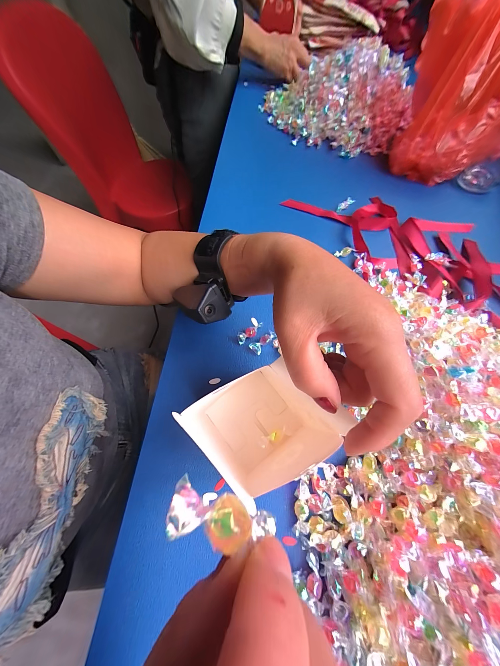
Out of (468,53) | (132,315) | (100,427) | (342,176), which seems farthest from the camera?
(132,315)

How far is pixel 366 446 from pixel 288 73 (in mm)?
822

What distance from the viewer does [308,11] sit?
0.61 metres

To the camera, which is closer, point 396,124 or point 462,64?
point 462,64

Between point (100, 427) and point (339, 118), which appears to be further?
point (339, 118)

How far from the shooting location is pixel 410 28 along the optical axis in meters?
0.66

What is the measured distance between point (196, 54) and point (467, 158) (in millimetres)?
564

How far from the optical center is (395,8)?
2.344ft

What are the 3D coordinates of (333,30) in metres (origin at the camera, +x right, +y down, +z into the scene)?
(0.242, -0.880, 0.645)

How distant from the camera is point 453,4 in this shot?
1.061ft

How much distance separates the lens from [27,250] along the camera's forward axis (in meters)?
0.17

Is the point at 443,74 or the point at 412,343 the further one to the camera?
the point at 443,74

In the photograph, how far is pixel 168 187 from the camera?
990 millimetres

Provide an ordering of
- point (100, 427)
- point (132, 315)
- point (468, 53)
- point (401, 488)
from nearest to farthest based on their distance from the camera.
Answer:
point (401, 488), point (100, 427), point (468, 53), point (132, 315)

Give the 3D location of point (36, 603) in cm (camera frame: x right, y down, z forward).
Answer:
(-17.3, 22.0, 18.0)

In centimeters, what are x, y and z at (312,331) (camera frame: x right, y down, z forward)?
(3.6, -0.1, 12.8)

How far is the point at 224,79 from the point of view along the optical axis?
532 millimetres

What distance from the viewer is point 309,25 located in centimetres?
61.4

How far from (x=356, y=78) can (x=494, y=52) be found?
225 mm

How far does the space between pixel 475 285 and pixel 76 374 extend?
54.1 centimetres

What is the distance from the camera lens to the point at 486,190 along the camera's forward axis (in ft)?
1.34

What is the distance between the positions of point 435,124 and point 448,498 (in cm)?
55.7

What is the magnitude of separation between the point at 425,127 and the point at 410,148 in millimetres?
35
